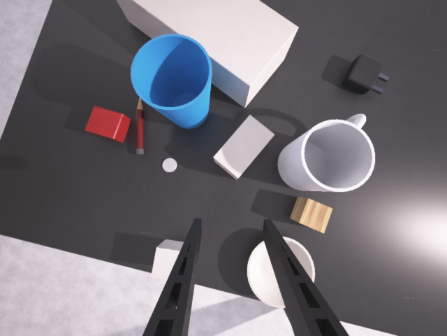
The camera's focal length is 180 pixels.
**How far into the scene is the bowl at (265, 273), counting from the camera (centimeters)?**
24.9

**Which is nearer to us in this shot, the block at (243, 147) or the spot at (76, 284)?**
block at (243, 147)

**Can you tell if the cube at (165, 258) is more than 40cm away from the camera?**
no

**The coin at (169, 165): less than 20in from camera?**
yes

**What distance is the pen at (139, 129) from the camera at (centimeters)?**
26.8

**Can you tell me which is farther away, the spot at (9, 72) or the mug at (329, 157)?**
spot at (9, 72)

